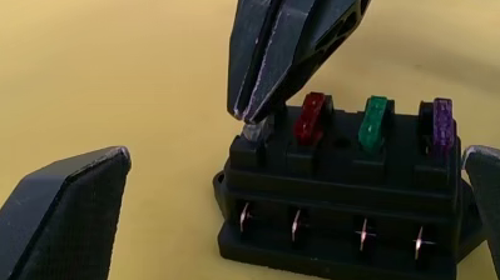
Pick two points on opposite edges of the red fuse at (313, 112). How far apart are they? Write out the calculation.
Actual size ~ 1.6 cm
Edge pixels: (303, 146), (319, 93)
Apparent size = sqrt((319 - 303)**2 + (146 - 93)**2) = 55 px
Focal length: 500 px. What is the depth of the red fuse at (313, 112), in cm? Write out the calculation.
Depth = focal length * actual size / apparent size = 500 * 1.6 / 55 = 14.5 cm
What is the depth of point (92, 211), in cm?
8.1
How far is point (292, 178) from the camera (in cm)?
13.7
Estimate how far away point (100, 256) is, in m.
0.084
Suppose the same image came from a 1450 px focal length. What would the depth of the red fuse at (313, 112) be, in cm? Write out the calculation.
Depth = focal length * actual size / apparent size = 1450 * 1.6 / 55 = 42.2 cm
